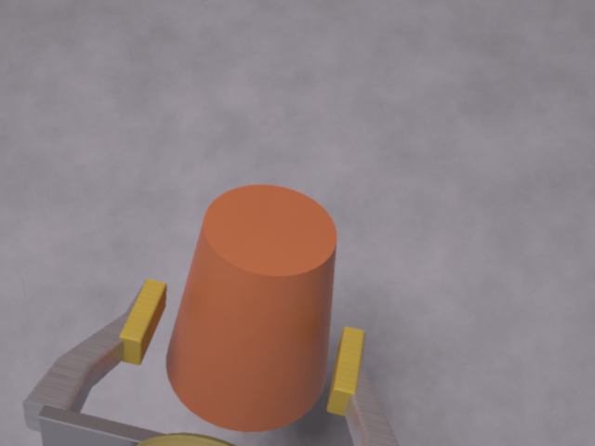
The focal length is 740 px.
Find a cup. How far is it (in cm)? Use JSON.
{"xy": [256, 310], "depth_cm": 29.5}
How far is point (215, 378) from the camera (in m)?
0.321
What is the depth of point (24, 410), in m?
0.274
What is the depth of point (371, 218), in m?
0.627
